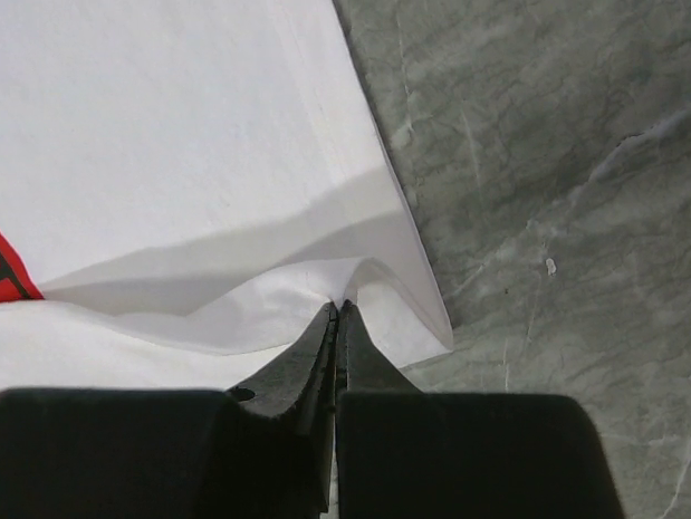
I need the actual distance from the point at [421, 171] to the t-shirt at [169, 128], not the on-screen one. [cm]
Best guess: 11.5 cm.
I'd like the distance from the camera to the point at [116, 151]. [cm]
Close to 21.0 cm.
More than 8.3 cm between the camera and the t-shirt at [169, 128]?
Yep
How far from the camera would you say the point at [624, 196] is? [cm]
I'd say 16.6 cm.
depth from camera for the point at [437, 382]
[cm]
Close to 22.0 cm.
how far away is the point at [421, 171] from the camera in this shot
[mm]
Roughly 180 mm.
